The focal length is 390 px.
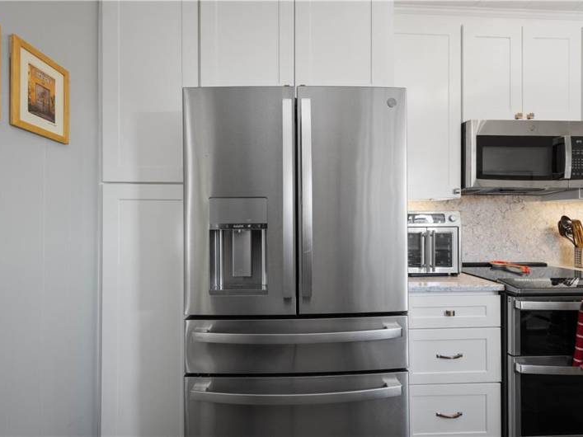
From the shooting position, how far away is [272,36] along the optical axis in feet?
5.87

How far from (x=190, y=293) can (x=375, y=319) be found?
0.74 metres

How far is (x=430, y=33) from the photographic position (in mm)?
2205

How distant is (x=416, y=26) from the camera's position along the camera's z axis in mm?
2202

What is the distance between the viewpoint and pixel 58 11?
157cm

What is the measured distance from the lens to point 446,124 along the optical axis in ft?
7.26

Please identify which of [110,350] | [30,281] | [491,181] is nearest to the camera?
[30,281]

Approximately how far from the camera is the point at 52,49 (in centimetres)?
154

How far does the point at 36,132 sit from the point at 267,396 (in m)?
1.28

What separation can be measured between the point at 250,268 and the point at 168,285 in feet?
1.49

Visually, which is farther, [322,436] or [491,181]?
[491,181]

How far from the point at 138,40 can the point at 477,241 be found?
225 centimetres

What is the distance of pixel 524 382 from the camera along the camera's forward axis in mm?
1790

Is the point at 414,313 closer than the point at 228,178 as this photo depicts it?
No

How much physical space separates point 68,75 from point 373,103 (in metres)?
1.26

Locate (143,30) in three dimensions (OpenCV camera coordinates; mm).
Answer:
(-675, -853, 1781)

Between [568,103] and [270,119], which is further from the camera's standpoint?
[568,103]

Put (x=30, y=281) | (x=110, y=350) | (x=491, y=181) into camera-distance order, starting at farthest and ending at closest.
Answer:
(x=491, y=181) → (x=110, y=350) → (x=30, y=281)

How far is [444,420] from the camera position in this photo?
1835 mm

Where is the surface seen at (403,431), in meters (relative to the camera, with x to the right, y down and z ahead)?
(0.44, 0.85, 1.55)

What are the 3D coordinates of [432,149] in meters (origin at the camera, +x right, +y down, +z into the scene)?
(0.80, -0.39, 2.21)

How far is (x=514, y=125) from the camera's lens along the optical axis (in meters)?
2.18

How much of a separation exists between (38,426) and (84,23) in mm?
1634
